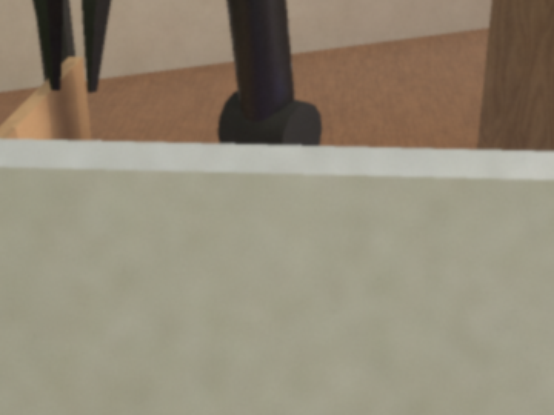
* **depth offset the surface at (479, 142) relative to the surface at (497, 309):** 38.6 centimetres
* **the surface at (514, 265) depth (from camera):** 23.8 centimetres
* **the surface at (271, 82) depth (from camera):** 107.7 centimetres
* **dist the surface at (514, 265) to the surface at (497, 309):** 1.4 centimetres
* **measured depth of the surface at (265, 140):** 110.0 centimetres
